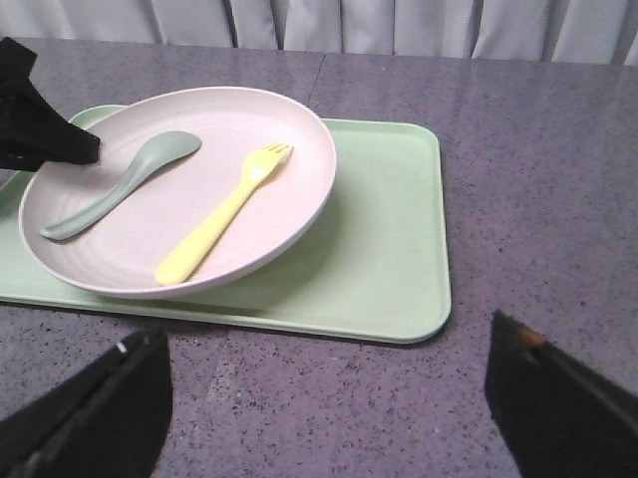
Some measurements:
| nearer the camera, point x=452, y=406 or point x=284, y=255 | point x=452, y=406 |
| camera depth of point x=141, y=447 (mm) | 100 |
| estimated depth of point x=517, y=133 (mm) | 509 |
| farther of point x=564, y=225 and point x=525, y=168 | point x=525, y=168 |
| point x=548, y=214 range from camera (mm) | 412 |
